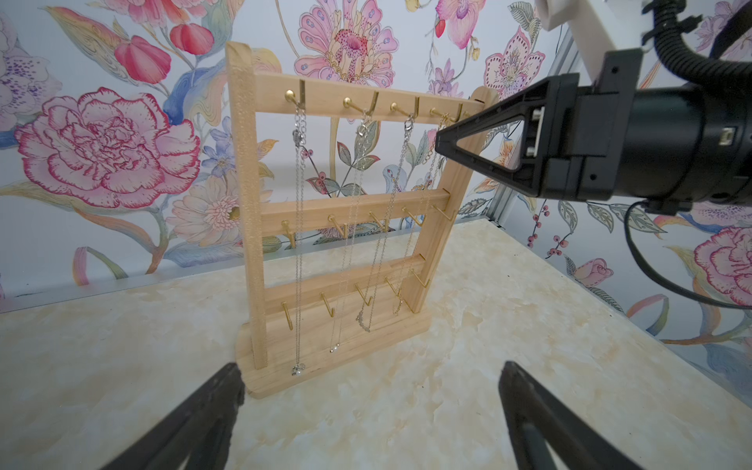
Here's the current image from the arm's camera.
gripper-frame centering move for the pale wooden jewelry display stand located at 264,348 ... Left 10.7 cm, down 13.0 cm.
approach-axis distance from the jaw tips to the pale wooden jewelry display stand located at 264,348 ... 12.2 cm.
